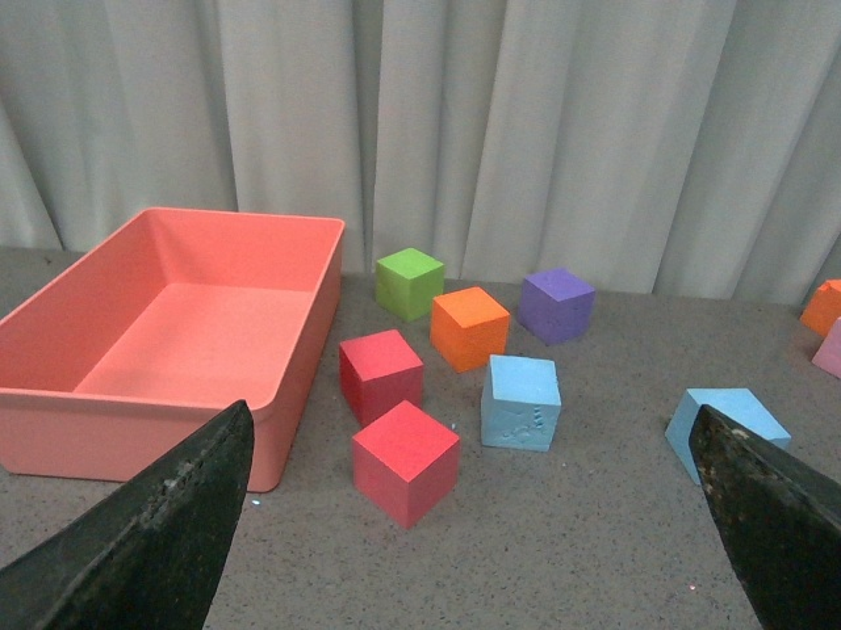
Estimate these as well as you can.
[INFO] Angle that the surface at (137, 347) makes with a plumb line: 89°
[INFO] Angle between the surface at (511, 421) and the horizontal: 88°
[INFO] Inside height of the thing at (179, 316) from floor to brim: 9.9 centimetres
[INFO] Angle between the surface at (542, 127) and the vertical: 1°
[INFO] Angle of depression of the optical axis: 32°
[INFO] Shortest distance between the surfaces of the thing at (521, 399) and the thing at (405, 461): 5.6 centimetres
